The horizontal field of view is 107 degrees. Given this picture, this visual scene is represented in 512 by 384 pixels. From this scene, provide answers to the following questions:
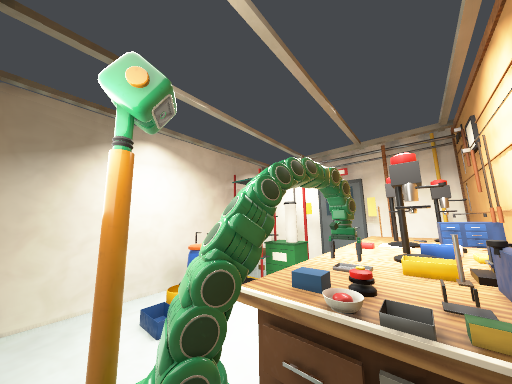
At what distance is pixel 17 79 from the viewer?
2.25 metres

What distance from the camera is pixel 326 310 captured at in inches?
27.25

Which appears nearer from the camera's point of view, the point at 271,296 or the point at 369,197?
the point at 271,296

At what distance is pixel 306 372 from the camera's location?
29.19 inches

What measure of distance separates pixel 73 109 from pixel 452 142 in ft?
21.52

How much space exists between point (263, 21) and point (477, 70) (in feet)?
7.85

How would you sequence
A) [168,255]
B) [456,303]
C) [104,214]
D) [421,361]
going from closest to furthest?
1. [104,214]
2. [421,361]
3. [456,303]
4. [168,255]

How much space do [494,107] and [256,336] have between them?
332.4 centimetres

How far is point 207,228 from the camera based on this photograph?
4376 mm

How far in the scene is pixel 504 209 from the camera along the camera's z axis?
1950 mm

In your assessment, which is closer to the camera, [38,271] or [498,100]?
[498,100]

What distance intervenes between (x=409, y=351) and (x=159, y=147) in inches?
164.53

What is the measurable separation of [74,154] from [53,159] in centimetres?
23.5

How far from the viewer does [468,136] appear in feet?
8.61

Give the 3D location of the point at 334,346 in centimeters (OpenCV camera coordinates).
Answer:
(30.9, 60.9, 75.1)

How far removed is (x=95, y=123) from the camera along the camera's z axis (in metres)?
3.02

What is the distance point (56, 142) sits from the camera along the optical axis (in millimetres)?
2658

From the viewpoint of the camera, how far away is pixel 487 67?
6.112 ft

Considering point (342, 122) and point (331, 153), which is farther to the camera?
point (331, 153)

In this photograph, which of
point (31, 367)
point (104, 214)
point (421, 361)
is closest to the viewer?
point (104, 214)

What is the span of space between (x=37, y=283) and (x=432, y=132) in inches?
272.19

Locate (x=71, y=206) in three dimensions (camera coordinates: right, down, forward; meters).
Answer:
(-2.613, 0.205, 2.700)

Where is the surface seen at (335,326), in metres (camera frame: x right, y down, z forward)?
(0.277, 0.469, 0.665)
